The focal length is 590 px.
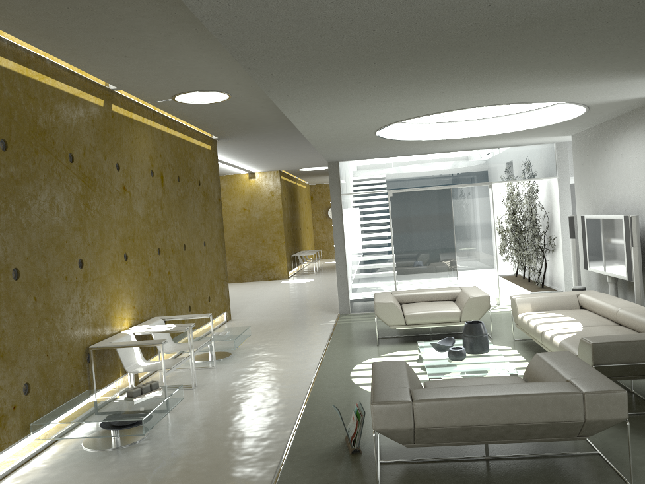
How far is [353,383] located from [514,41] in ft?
12.0

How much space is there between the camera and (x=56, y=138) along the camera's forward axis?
208 inches

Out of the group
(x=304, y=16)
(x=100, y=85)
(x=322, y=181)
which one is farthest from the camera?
(x=322, y=181)

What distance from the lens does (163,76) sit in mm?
6069

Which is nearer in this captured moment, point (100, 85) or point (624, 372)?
point (624, 372)

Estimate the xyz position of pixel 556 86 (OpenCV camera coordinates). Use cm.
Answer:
(208, -138, 518)

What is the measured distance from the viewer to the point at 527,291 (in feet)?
34.0

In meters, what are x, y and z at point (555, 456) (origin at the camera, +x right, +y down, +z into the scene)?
(1.54, 1.42, 3.88)

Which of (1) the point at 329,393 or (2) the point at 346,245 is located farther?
(2) the point at 346,245

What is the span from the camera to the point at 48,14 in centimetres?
419

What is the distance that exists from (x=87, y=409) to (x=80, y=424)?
14 cm

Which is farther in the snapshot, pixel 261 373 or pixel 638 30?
pixel 261 373

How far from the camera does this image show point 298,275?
18.9 metres

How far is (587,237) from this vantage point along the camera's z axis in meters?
8.11

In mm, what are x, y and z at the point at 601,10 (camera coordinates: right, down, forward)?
(1520, -1261, 3169)

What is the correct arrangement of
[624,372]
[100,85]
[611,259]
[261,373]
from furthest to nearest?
1. [611,259]
2. [261,373]
3. [100,85]
4. [624,372]

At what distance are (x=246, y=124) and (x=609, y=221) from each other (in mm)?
5442

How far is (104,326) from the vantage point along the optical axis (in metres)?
5.93

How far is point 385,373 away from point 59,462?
259cm

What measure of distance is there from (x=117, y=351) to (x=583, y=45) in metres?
4.77

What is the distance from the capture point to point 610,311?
5.98m

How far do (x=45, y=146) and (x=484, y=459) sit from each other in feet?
14.2

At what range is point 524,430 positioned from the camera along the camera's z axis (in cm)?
347
